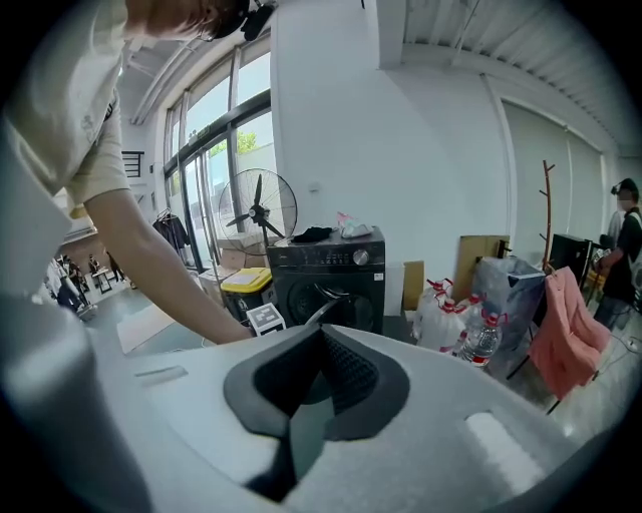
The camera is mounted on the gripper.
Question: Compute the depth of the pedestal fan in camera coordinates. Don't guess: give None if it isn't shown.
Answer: 1.219m

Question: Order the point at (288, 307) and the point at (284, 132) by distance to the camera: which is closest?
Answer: the point at (288, 307)

